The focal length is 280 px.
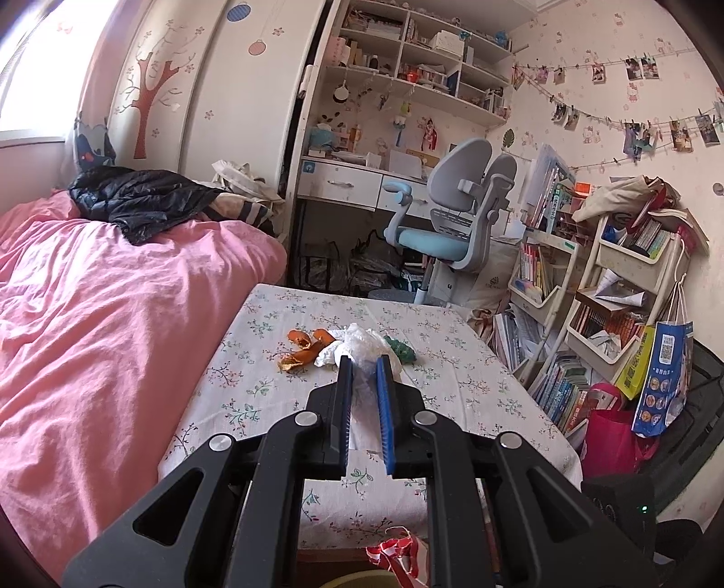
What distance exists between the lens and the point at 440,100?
1.468 metres

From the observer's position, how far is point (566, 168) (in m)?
0.905

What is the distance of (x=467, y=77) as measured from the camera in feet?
4.684

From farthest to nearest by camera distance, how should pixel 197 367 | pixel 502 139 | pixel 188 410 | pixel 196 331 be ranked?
pixel 502 139 > pixel 196 331 > pixel 197 367 > pixel 188 410

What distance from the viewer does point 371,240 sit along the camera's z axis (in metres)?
1.919

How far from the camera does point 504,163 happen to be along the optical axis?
903 millimetres

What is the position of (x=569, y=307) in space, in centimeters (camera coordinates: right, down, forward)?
(79.6, 4.7, 85.0)

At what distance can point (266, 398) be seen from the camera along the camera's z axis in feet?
1.012

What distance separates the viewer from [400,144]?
67.42 inches

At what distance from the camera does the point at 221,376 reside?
31.6 centimetres

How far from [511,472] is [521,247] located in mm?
1224

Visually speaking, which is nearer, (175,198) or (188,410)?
(188,410)

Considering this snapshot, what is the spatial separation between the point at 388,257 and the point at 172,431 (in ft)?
5.938

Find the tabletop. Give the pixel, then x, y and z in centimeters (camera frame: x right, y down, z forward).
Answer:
(457, 389), at (15.0, 14.7, 39.8)

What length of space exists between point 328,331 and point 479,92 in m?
2.091

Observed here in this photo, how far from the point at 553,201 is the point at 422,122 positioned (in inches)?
46.77

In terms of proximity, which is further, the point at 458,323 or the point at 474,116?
the point at 474,116

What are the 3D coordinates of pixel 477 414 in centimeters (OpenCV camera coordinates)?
(16.5, 16.9, 34.4)
